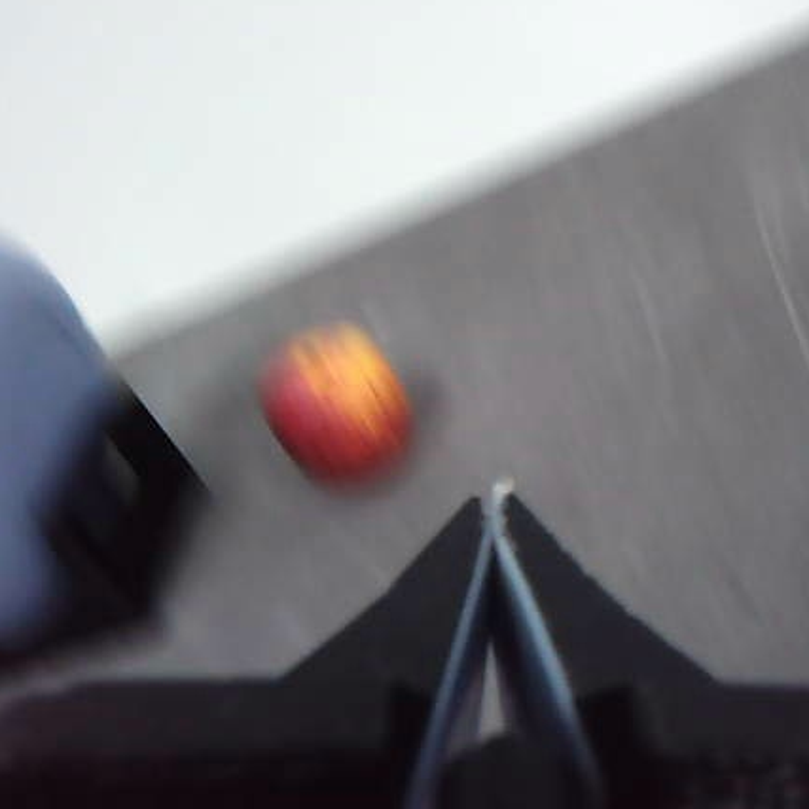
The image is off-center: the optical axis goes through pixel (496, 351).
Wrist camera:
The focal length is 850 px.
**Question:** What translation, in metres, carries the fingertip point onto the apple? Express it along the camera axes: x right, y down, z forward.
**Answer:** (-0.083, -0.002, 0.302)

